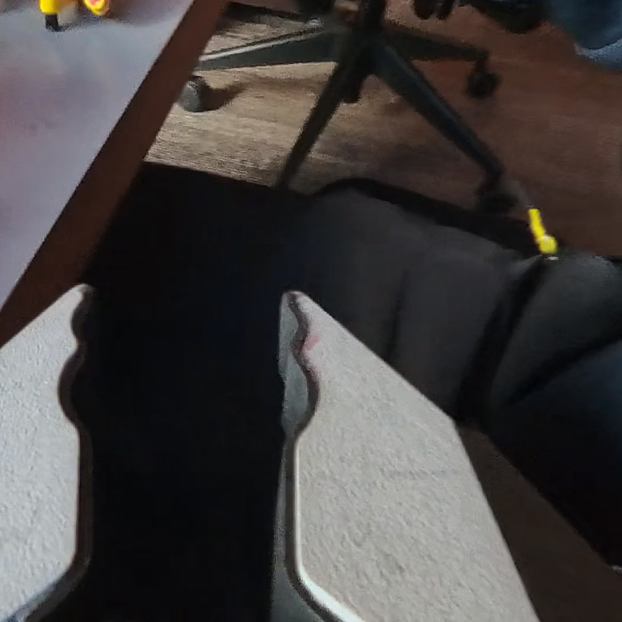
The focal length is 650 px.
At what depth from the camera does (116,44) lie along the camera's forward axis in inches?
9.43

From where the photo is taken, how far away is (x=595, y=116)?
5.185 ft

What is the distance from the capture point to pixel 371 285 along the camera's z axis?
28.4cm

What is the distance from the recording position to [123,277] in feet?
0.835

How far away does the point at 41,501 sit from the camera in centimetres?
7.5

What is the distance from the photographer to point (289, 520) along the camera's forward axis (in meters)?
0.078

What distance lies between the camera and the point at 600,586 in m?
0.076
